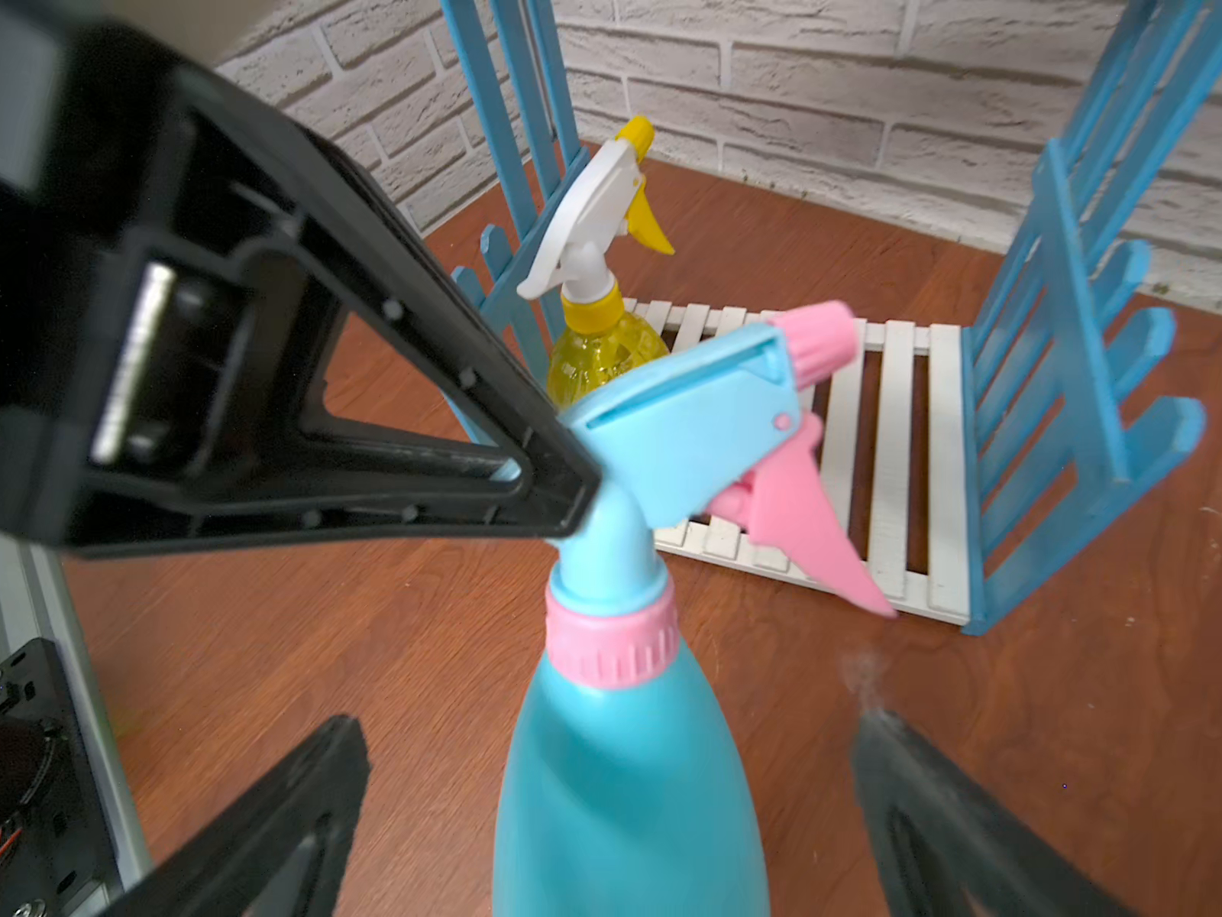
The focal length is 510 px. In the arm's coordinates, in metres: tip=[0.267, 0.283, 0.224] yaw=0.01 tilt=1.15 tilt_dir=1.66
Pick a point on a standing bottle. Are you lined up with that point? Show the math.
Standing bottle: pixel (625, 792)
Going straight down, the gripper lands at: (637, 770)
Gap right in the image: about -0.003 m
Gap up in the image: about -0.004 m
Image right, in the arm's axes = (cos(yaw), sin(yaw)) = (cos(0.01), sin(0.01)) = (1.000, 0.010)
Image up, in the arm's axes = (-sin(yaw), cos(yaw)) = (-0.010, 1.000)
Move = gap right * image right + gap up * image up = -0.003 * (1.000, 0.010) + (-0.004) * (-0.010, 1.000) = (-0.003, -0.004) m
Target = tip + move = (0.267, 0.283) + (-0.003, -0.004) = (0.264, 0.279) m
Length of the move = sqrt((-0.003)^2 + (-0.004)^2) = 0.005 m
Lined up (within 0.02 m)? 0.005 < 0.02, so yes
